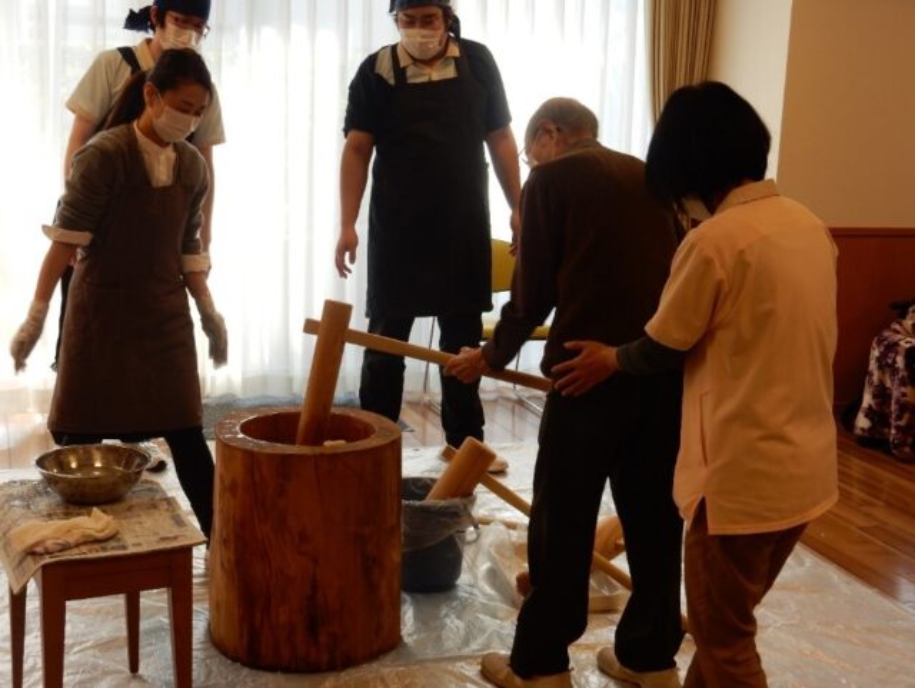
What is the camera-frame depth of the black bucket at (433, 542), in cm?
235.2
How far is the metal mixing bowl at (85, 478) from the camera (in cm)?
184.3
